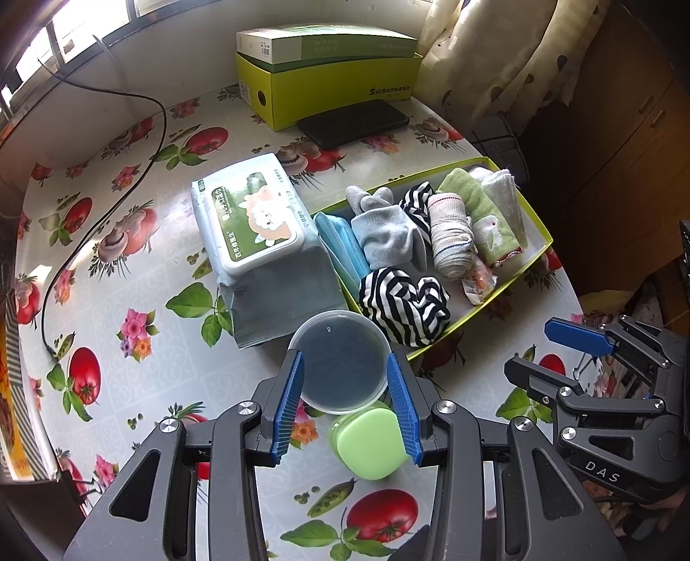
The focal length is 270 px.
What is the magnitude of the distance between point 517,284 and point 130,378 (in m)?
0.452

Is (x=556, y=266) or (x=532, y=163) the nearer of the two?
(x=556, y=266)

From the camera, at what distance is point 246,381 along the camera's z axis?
0.213 metres

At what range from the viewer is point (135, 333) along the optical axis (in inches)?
8.28

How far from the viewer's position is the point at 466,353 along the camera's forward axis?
24.2 cm

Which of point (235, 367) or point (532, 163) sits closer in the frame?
point (235, 367)

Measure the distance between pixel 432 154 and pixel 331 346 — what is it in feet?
1.040

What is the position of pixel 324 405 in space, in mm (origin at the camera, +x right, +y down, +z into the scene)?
(-12, 75, 161)

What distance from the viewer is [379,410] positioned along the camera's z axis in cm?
16.2

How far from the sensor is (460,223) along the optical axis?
0.223 meters

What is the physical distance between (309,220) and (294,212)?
0.043 feet

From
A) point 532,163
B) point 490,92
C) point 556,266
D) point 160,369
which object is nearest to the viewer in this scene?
point 160,369

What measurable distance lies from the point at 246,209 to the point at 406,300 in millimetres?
144

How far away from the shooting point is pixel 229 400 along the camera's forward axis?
0.672 ft

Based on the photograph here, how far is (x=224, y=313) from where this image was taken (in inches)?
9.09

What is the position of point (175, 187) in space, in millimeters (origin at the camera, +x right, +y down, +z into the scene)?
(-217, -132, 274)

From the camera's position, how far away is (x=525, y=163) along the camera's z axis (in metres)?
0.620

